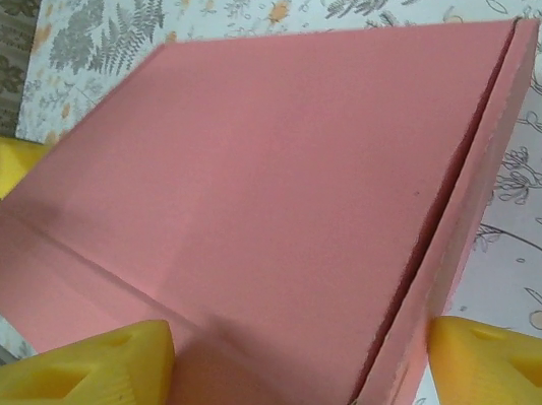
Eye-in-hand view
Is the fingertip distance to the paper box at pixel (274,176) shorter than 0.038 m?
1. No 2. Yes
1. No
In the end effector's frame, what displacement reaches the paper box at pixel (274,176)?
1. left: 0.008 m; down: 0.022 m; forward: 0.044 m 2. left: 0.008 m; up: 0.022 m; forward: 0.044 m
2. left: 0.008 m; up: 0.022 m; forward: 0.044 m
